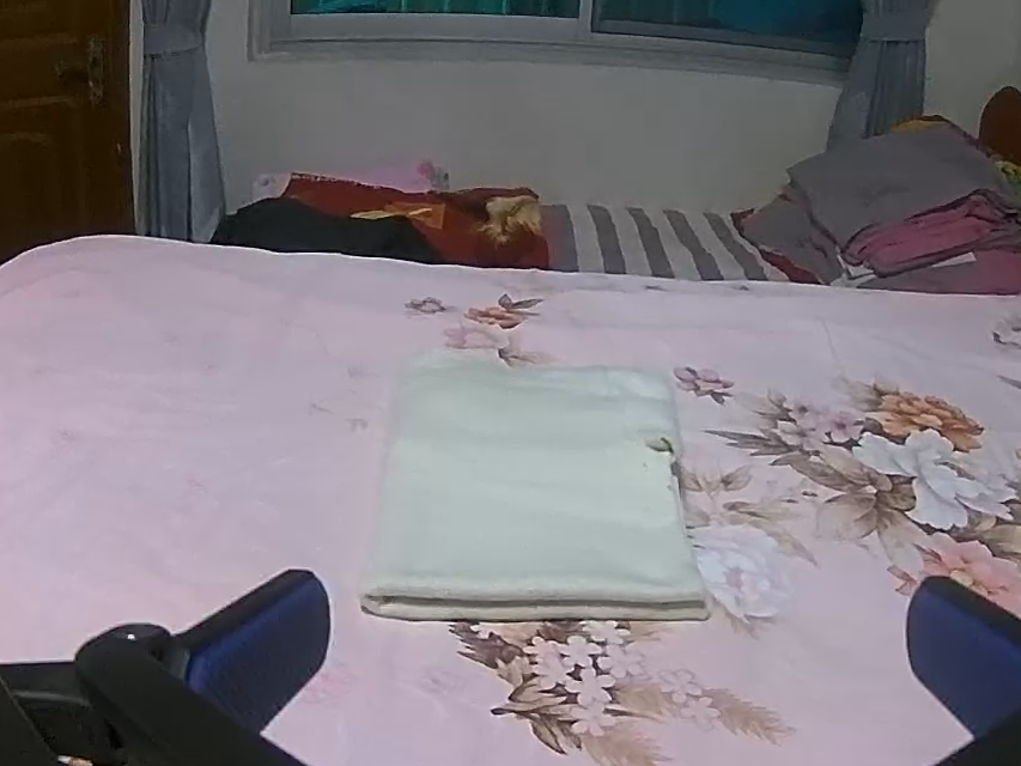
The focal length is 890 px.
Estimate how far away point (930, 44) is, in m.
2.254
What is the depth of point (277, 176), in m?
2.109
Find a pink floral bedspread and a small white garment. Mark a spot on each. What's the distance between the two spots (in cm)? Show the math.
Pink floral bedspread: pixel (134, 429), depth ≈ 54.1 cm
Small white garment: pixel (533, 499), depth ≈ 48.0 cm
Difference across the image ≈ 28.8 cm
Depth difference = 54.1 - 48.0 = 6.1 cm
Total distance = sqrt(difference across the image^2 + depth difference^2) = sqrt(28.8^2 + 6.1^2) = 29.4 cm
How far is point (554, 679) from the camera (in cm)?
38.1
